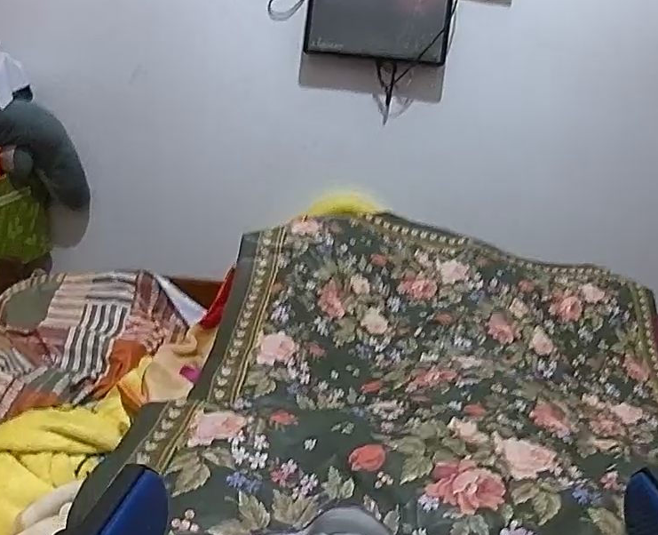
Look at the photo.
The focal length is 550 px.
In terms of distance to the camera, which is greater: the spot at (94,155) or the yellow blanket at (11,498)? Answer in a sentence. My answer is the spot at (94,155).
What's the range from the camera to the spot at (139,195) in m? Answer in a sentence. That's 1.67m.
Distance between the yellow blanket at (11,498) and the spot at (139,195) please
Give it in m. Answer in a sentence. My estimate is 1.39m.
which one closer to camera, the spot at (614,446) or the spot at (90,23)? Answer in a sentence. It looks like the spot at (614,446) is nearer.
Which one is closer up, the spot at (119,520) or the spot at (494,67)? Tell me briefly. the spot at (119,520)
